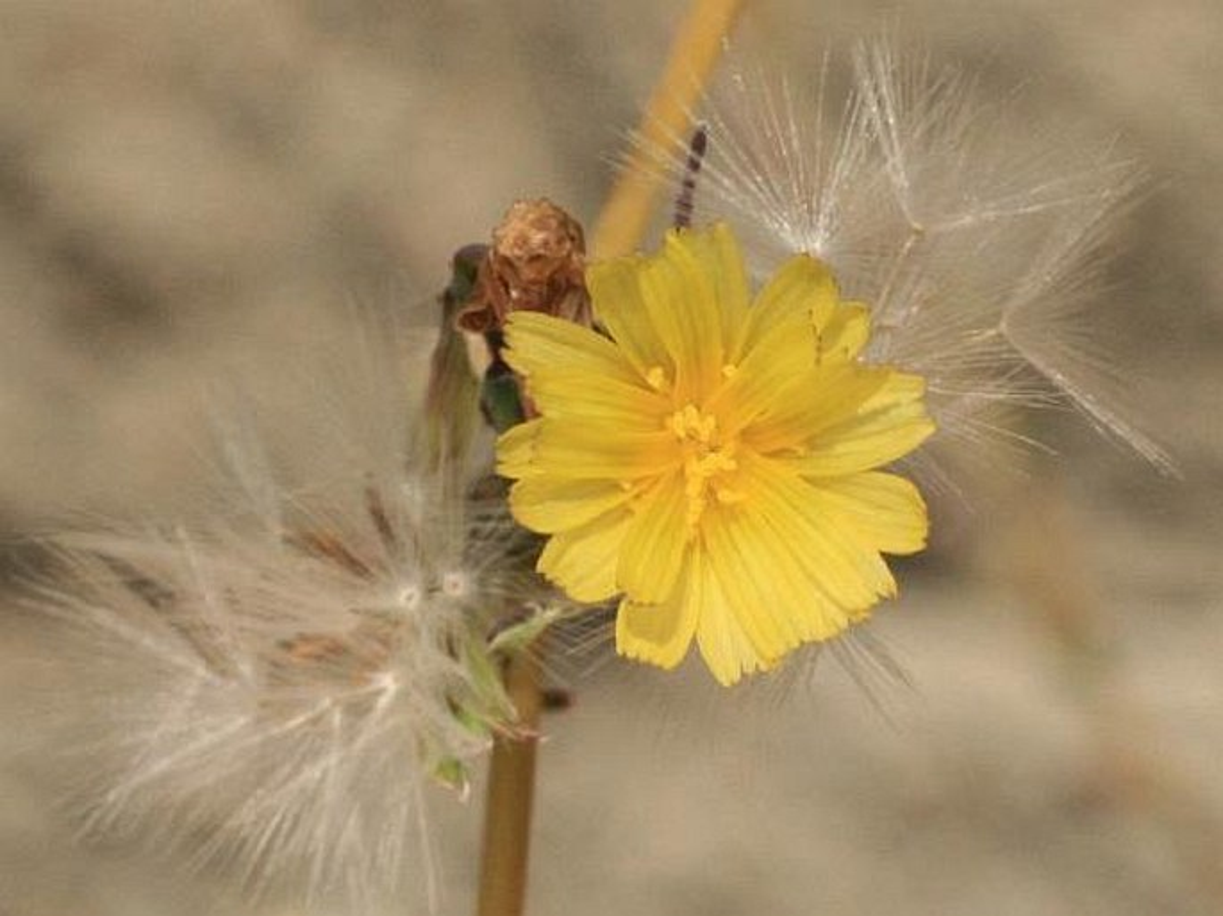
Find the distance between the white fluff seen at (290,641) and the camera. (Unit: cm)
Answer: 10.0
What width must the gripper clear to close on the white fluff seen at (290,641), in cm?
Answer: 1.6
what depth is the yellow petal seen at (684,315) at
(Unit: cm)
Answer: 9.0
